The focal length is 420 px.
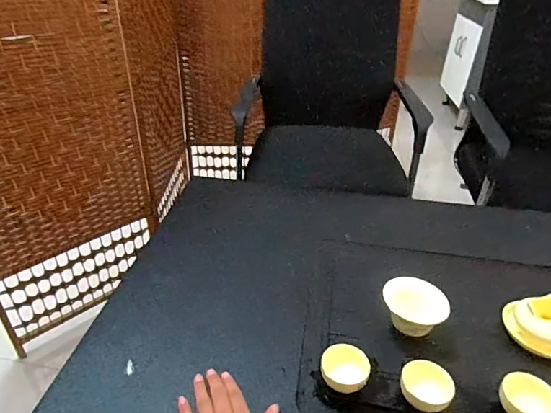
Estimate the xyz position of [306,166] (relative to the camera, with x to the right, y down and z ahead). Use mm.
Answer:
(98, -127, 1338)

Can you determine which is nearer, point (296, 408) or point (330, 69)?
point (296, 408)

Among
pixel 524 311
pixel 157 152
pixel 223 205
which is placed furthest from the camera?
pixel 157 152

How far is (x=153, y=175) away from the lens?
1300 millimetres

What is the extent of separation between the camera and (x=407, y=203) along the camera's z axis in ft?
3.206

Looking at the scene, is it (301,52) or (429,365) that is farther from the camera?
(301,52)

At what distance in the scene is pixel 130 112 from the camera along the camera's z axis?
3.716 ft

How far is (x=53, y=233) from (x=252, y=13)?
102.0cm

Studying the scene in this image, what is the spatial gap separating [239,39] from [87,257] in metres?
0.954

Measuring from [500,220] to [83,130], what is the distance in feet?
3.317

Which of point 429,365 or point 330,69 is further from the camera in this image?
point 330,69

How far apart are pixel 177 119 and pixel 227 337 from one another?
120.8cm

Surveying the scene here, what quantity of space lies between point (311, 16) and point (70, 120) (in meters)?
0.978

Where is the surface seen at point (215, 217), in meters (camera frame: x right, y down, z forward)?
(-0.137, 0.024, 0.932)

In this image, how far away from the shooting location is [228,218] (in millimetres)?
928

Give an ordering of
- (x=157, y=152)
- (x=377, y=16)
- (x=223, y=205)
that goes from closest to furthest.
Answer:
(x=223, y=205), (x=157, y=152), (x=377, y=16)

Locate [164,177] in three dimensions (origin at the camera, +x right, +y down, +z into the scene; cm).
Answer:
(-40.0, -10.4, 147.8)

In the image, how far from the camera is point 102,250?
1265mm

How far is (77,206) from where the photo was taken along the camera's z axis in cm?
113.8

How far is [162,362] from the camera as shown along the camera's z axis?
0.575m

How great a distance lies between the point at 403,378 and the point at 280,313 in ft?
0.668

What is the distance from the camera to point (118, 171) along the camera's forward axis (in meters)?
1.186

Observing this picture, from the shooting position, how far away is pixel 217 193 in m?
1.089
